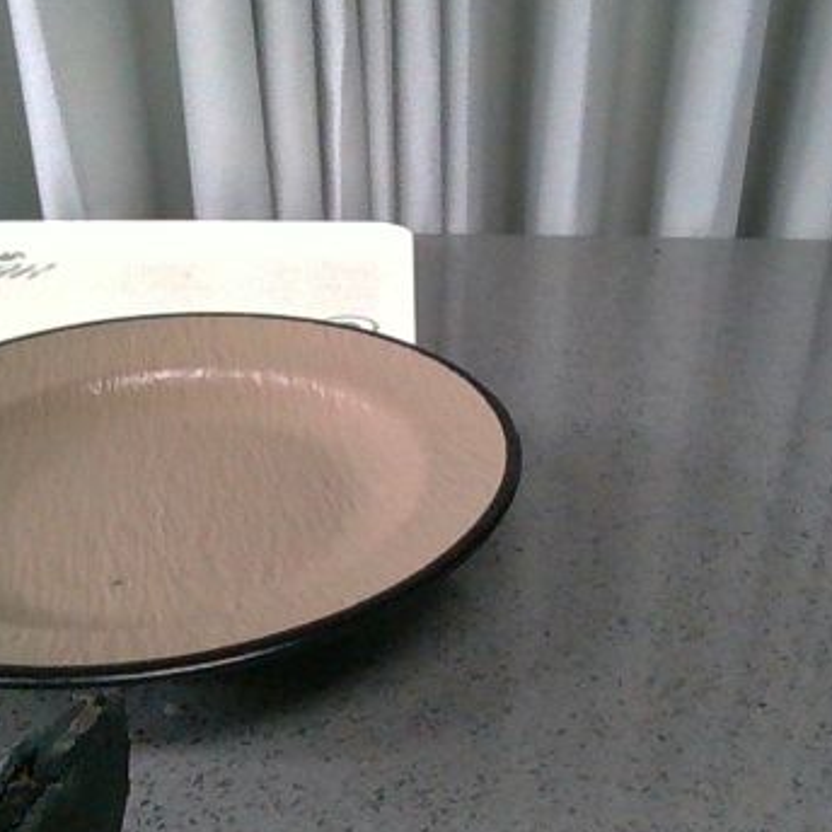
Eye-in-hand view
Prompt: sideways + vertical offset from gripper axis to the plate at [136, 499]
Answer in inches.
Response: 4.1 inches to the left, 3.6 inches down

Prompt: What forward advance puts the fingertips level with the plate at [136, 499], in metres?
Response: 0.207 metres

